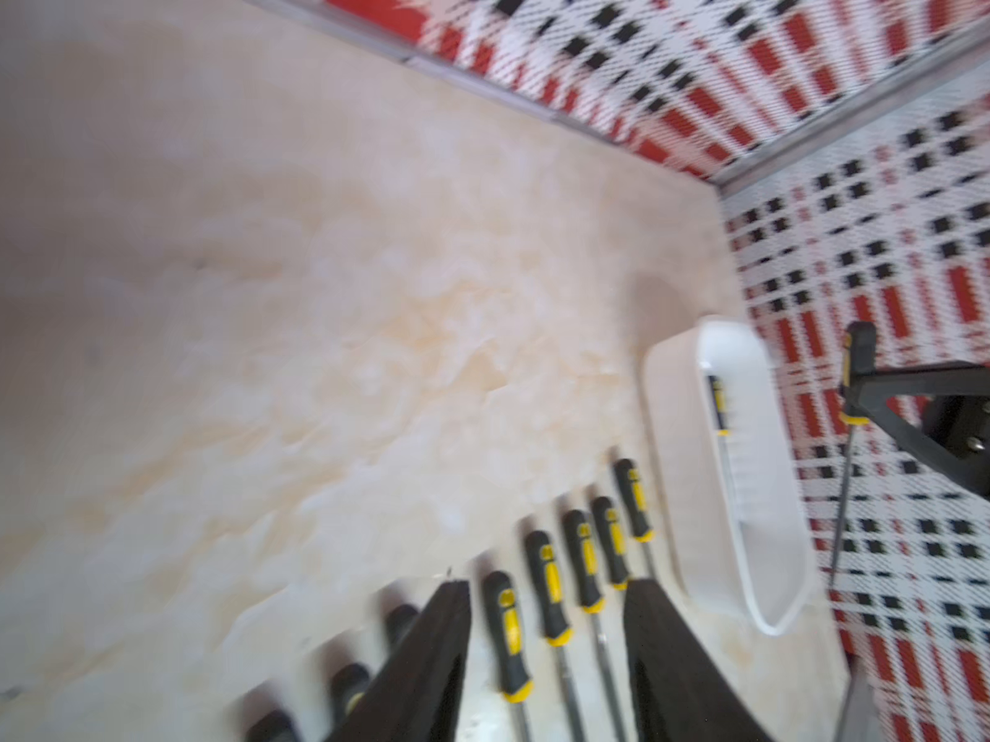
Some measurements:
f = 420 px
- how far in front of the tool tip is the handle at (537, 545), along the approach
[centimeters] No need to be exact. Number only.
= 11
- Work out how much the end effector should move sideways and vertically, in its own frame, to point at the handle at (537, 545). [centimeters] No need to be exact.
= left 1, down 11
